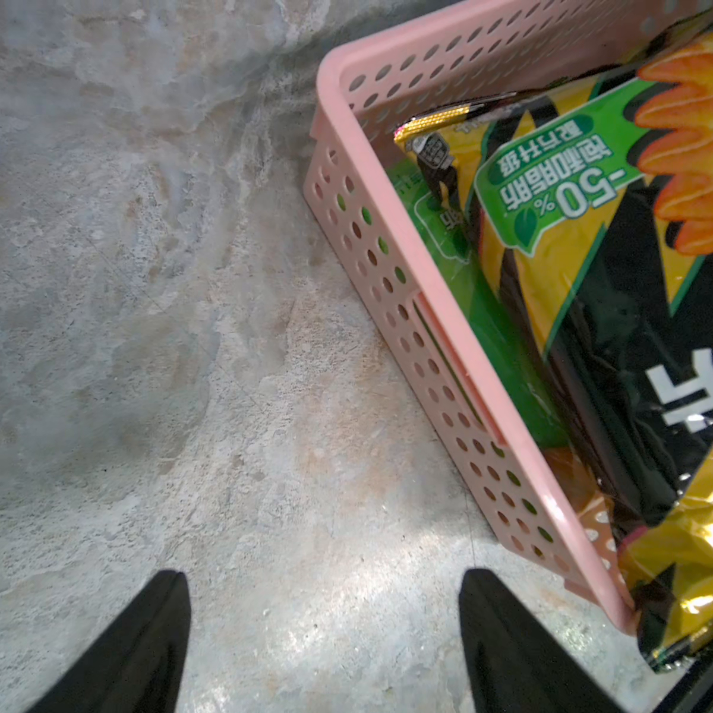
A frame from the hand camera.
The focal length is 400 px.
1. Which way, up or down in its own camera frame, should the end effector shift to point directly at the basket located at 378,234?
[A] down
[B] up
[B] up
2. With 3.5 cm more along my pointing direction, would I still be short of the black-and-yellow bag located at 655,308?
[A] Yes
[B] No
[A] Yes
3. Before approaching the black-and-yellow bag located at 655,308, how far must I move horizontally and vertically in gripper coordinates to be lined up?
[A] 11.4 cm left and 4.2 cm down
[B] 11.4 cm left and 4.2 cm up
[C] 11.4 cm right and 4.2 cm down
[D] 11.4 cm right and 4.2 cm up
[D] 11.4 cm right and 4.2 cm up
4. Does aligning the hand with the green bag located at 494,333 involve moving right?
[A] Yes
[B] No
[A] Yes
